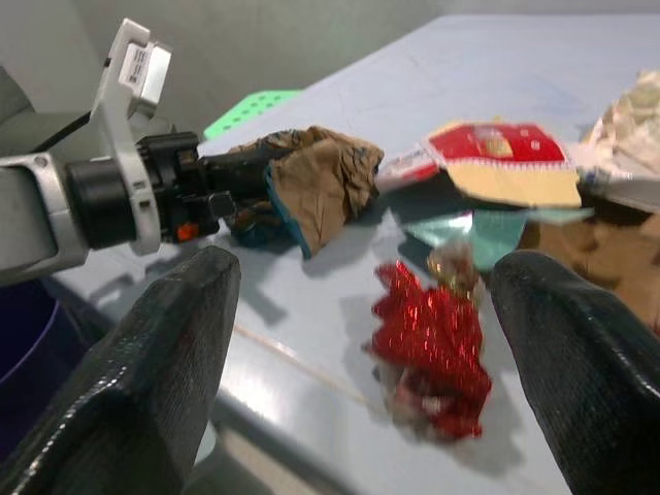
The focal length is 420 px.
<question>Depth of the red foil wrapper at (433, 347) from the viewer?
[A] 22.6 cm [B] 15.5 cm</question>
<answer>B</answer>
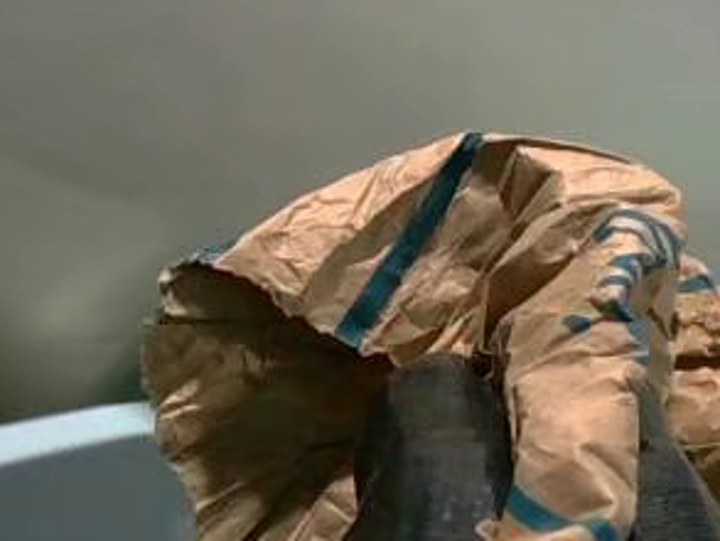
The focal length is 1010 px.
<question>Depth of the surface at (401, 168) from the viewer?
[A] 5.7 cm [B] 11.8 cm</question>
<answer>B</answer>
